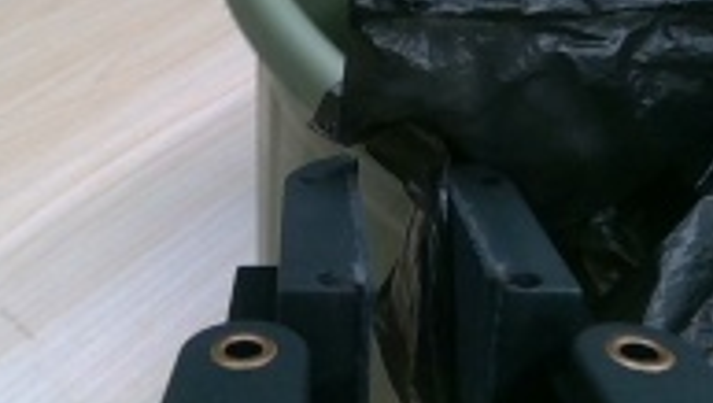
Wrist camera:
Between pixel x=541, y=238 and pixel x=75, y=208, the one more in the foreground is pixel x=541, y=238.
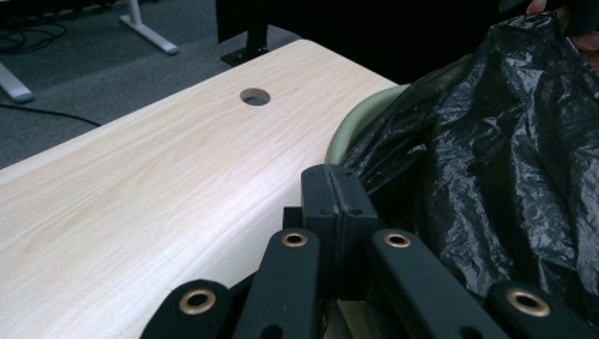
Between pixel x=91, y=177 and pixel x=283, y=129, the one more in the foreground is pixel x=91, y=177.
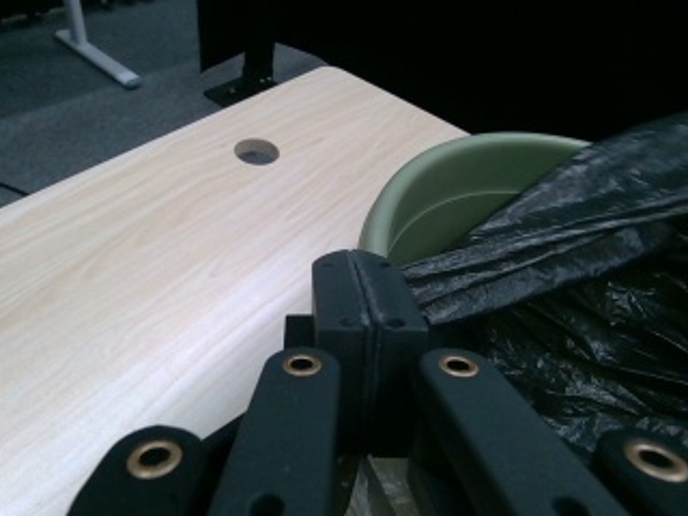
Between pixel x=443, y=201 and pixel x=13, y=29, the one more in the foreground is pixel x=443, y=201.
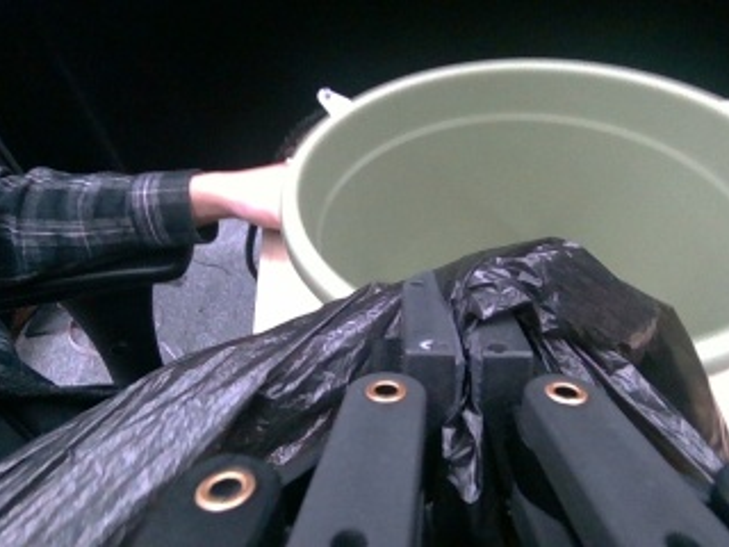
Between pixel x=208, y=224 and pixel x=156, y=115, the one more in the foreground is pixel x=208, y=224.
